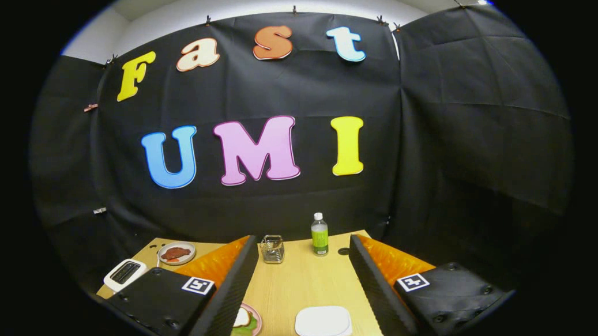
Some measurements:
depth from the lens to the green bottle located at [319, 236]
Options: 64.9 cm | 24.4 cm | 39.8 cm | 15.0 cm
64.9 cm
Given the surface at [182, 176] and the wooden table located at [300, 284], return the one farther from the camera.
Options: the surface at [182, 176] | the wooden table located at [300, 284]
the surface at [182, 176]
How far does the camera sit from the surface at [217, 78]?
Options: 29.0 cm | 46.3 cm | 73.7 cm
73.7 cm
